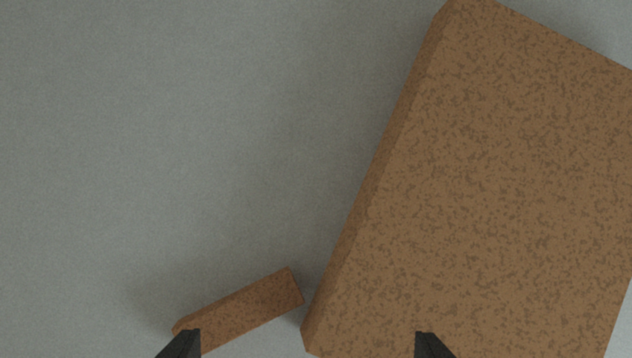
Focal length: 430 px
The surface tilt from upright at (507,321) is 90 degrees.
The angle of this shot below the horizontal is 82 degrees.
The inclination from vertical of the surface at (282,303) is 90 degrees.
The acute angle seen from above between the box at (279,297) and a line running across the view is 25 degrees.
